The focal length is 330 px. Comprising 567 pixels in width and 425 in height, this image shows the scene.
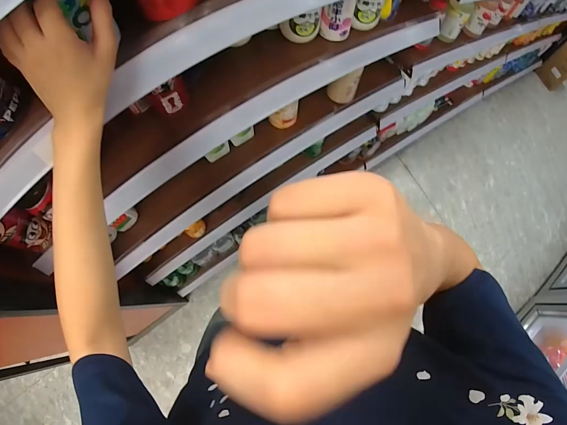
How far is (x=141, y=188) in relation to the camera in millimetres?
472

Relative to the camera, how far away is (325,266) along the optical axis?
0.096 m

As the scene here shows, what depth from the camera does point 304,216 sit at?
10.9cm

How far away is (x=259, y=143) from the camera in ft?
2.499

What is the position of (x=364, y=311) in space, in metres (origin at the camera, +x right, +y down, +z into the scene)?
(0.023, 0.027, 0.088)

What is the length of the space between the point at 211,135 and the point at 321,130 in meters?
0.399

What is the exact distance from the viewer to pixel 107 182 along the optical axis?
0.452 meters

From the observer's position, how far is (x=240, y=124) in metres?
0.491

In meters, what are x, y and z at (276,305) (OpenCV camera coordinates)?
(-0.002, 0.024, 0.086)

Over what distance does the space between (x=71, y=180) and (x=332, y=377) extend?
25.5 centimetres

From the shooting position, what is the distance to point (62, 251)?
245 millimetres

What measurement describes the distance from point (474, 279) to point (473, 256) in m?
0.030

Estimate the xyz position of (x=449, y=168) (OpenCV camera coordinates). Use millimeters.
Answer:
(897, -266, 1641)

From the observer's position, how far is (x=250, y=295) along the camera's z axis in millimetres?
87

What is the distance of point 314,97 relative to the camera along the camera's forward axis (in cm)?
76.0
